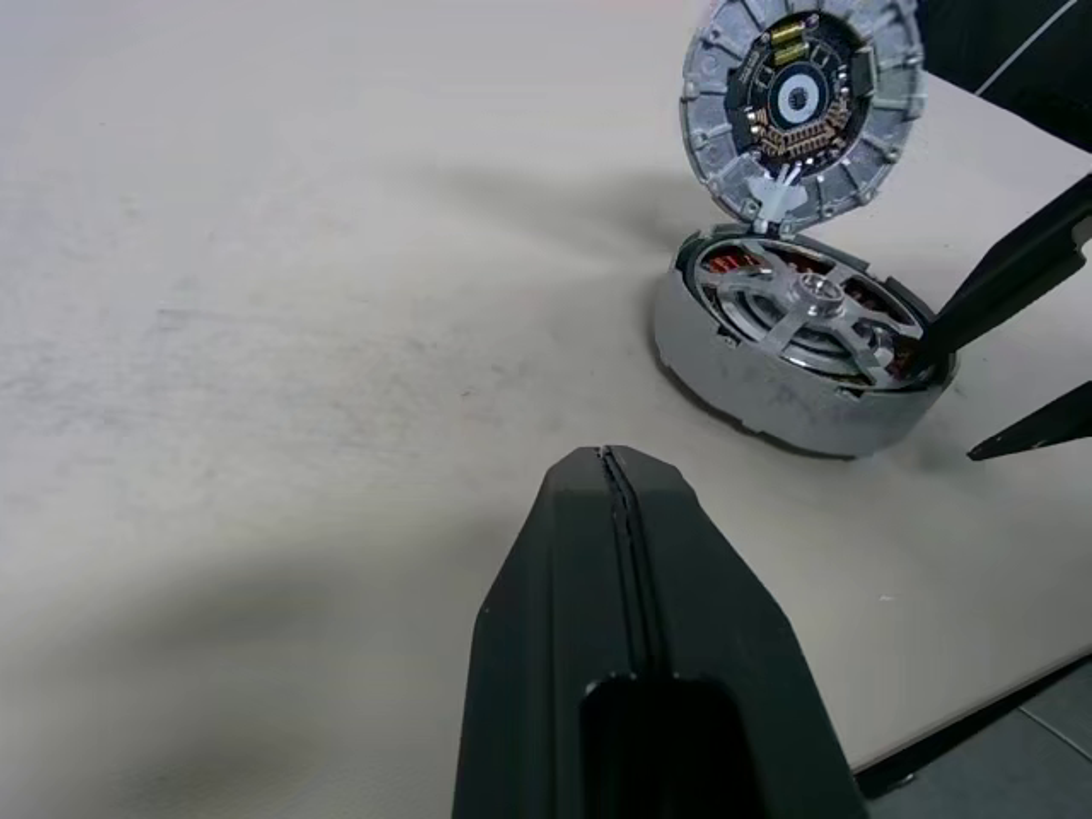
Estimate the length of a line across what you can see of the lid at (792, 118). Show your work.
Physical size ≈ 7.3 cm
Edge pixels: (683, 118), (915, 118)
Size in pixels = 915 − 683 = 232 px
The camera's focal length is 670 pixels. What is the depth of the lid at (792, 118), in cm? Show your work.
Distance from the camera = focal length × physical size ÷ size in pixels = 670 × 7.3 ÷ 232 = 21.1 cm
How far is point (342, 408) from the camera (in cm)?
16.4
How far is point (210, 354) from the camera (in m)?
0.167
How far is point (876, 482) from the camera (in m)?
0.195
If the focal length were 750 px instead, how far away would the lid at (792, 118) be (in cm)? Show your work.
Distance from the camera = focal length × physical size ÷ size in pixels = 750 × 7.3 ÷ 232 = 23.6 cm
